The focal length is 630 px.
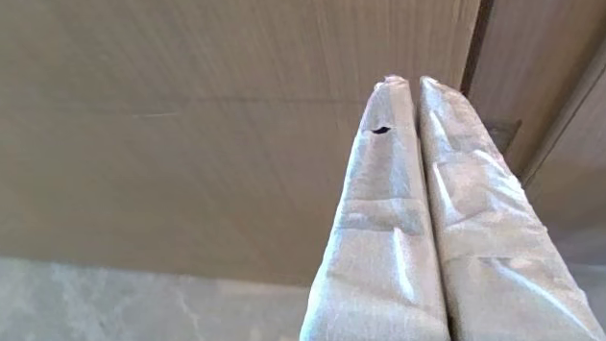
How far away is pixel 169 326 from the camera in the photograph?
0.726 metres

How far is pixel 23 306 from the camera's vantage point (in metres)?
0.754

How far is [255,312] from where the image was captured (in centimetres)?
72.0

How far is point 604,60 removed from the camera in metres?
0.299

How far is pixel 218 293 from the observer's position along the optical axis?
734 mm

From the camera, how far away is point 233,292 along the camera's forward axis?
0.733 metres

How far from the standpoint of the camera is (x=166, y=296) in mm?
739

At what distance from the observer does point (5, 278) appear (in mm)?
767

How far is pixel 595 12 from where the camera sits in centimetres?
27.4
